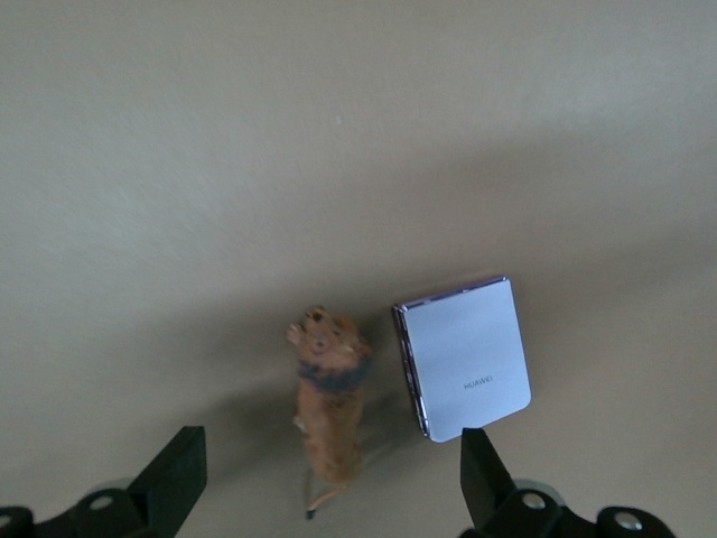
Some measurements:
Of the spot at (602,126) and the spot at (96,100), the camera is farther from the spot at (602,126).
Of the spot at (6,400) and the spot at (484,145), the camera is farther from the spot at (484,145).
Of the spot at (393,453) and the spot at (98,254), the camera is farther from the spot at (393,453).
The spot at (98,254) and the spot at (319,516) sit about nineteen centimetres from each other.
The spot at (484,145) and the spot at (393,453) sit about twenty centimetres from each other.
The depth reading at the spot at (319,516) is twenty-five centimetres.
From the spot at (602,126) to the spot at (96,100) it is thirty centimetres.
